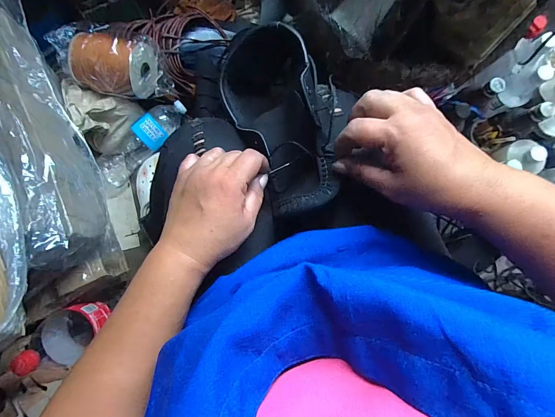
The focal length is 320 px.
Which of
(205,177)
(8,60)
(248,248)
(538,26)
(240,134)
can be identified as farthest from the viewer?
(538,26)

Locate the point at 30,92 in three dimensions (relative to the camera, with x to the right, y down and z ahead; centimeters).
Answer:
(-38.3, -17.9, 46.8)

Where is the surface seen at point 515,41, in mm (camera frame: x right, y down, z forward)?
(366, -259, 520)

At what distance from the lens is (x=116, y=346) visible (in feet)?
0.794

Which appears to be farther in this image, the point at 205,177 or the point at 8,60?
the point at 8,60

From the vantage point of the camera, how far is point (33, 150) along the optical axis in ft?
1.238

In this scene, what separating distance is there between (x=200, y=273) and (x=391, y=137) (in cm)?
19.3

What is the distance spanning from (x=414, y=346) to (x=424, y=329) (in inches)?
0.42

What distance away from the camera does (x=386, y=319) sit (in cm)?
15.6

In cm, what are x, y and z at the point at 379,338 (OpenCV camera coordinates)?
(4.9, 6.4, 16.1)

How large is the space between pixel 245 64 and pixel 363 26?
0.636 feet

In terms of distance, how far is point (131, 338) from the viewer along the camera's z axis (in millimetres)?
244

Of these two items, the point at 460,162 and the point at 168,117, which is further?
the point at 168,117

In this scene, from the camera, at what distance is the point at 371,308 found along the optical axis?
0.159m

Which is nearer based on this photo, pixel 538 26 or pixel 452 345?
pixel 452 345

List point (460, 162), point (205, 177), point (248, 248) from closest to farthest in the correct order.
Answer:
point (460, 162), point (205, 177), point (248, 248)

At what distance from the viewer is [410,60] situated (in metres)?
0.503

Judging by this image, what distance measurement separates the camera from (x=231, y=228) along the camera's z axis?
28.0 centimetres

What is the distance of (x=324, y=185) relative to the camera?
0.314m

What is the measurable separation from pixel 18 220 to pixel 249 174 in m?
0.263

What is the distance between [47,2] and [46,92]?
304 mm

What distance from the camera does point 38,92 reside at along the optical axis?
48.0cm

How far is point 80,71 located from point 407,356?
734 millimetres
